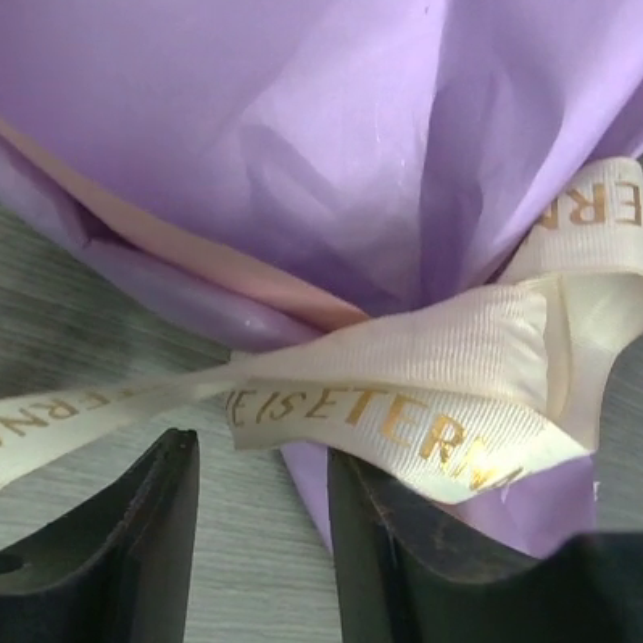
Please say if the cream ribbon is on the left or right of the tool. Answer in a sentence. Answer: To bring the tool in line with the cream ribbon, nudge it right.
